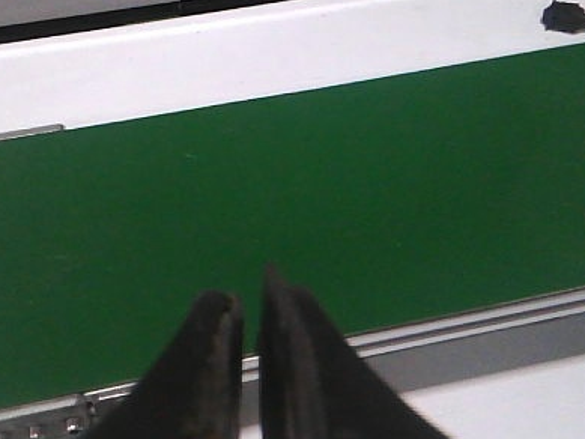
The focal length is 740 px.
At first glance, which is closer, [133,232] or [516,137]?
[133,232]

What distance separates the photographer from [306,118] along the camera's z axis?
0.394 meters

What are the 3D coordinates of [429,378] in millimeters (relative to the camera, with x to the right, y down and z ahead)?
(66, 76, 371)

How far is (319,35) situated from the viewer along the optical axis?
54.0 centimetres

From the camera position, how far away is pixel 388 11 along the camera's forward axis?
55.8cm

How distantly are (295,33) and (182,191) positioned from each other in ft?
0.733

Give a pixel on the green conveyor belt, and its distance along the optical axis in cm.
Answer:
[367,185], 36.8 cm

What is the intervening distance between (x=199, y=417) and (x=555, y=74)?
38.6 centimetres

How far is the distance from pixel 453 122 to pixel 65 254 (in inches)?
8.25

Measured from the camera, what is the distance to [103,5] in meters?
0.531

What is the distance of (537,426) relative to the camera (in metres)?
0.370

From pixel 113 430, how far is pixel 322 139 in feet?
1.048

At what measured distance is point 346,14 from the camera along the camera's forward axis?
0.556 m

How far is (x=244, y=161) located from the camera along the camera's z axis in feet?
1.231

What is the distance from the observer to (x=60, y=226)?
34.9cm

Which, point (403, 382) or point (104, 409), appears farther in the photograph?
point (403, 382)

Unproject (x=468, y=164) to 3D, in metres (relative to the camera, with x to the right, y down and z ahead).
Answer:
(0.088, -0.028, 0.378)

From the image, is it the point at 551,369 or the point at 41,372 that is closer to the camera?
the point at 41,372
